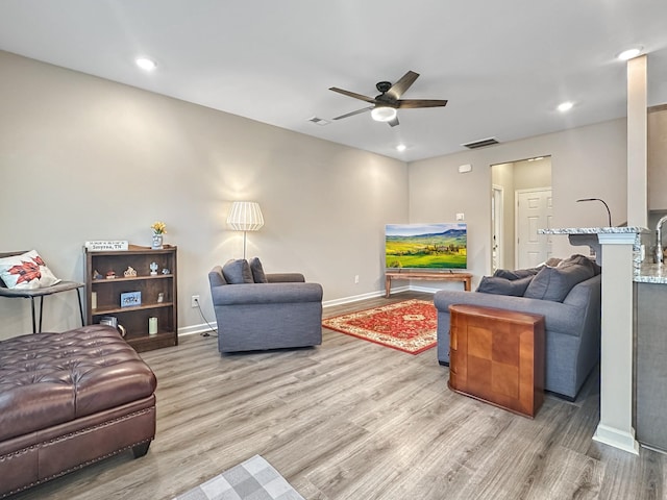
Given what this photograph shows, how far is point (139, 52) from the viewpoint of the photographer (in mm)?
2850

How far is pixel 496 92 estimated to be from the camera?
367 cm

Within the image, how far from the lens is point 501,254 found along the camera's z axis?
6738 millimetres

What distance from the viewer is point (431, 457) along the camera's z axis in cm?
172

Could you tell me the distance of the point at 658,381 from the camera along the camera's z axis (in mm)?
1732

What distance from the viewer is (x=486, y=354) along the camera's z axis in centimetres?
224

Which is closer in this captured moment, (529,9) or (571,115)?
(529,9)

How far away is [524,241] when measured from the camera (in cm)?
679

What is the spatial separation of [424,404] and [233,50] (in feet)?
10.6

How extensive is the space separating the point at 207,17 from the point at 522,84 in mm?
3150

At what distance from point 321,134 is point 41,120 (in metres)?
3.33

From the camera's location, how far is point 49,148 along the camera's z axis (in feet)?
9.96

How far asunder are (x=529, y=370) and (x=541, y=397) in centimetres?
33

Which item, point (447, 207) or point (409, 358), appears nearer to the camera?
point (409, 358)

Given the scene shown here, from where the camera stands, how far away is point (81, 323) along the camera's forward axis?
322 centimetres

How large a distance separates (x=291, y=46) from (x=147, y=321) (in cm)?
315

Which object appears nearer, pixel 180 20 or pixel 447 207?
pixel 180 20

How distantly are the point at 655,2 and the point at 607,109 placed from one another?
89.6 inches

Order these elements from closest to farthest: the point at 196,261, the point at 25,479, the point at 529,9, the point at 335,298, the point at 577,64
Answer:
the point at 25,479 < the point at 529,9 < the point at 577,64 < the point at 196,261 < the point at 335,298

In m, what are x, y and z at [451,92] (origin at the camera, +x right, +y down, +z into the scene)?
(1.33, -1.78, 3.68)

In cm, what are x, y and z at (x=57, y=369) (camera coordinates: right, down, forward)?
(-139, 60, 165)

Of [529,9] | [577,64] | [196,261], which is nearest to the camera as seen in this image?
[529,9]

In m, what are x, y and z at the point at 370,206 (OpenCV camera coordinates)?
(0.70, -0.82, 6.20)
